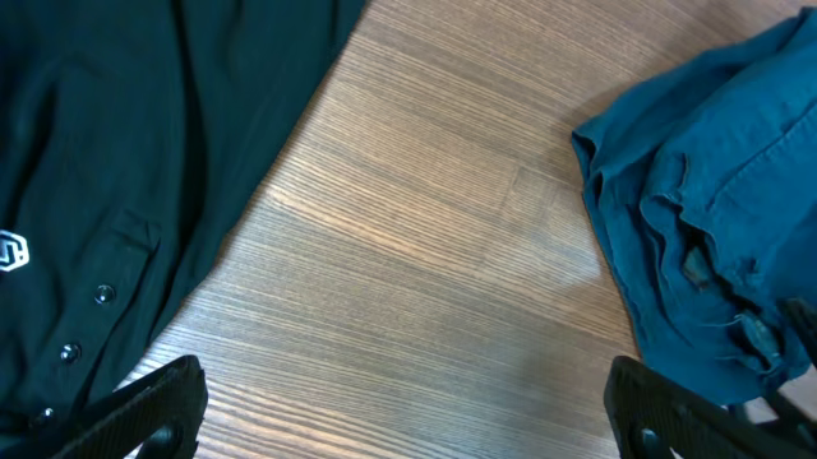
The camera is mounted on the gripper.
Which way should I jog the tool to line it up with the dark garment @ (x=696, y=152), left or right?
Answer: Right
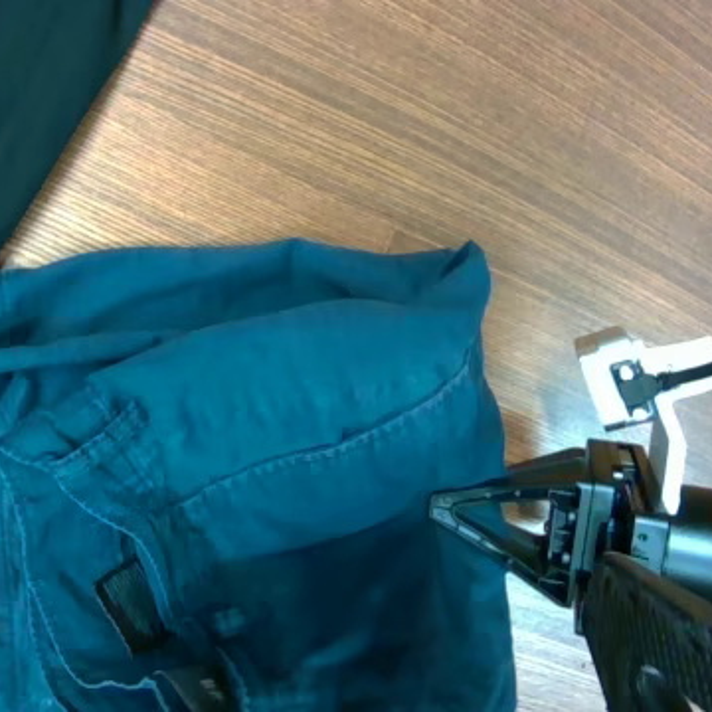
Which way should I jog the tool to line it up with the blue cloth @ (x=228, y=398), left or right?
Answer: Left
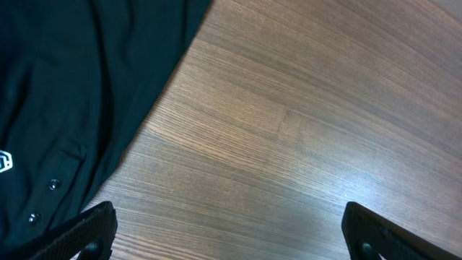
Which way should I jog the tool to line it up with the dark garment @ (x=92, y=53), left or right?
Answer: Left
